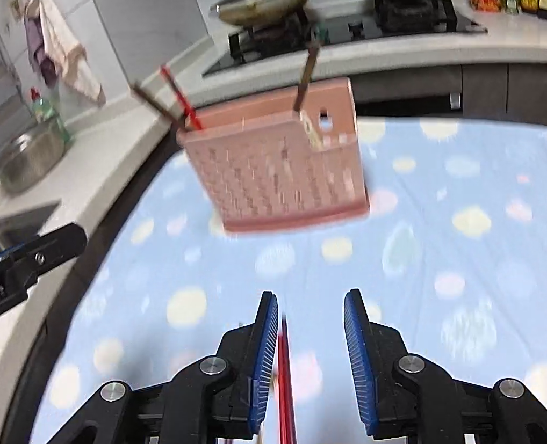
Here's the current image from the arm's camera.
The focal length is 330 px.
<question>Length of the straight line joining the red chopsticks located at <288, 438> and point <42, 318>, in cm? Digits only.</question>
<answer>39.0</answer>
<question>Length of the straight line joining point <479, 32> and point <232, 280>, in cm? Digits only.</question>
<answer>77.9</answer>
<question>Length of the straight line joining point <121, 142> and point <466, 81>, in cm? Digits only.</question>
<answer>78.7</answer>
